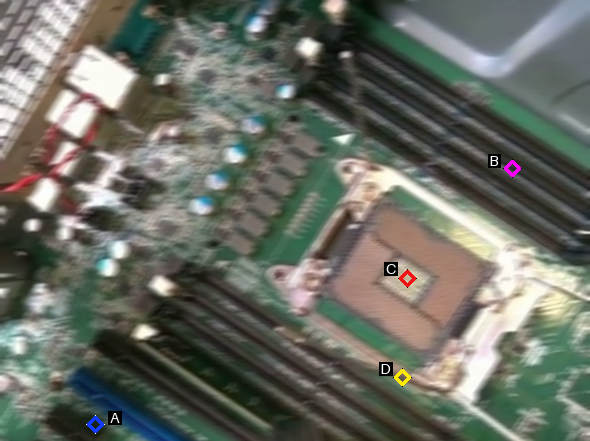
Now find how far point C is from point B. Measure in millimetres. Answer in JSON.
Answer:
{"answer_mm": 64}
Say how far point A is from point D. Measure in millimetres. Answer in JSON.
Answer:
{"answer_mm": 139}
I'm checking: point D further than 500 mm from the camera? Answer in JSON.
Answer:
{"answer": false}
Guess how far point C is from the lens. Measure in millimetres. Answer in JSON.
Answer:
{"answer_mm": 216}
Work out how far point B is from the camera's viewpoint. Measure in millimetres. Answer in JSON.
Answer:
{"answer_mm": 216}
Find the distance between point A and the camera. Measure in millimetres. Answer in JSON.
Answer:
{"answer_mm": 210}
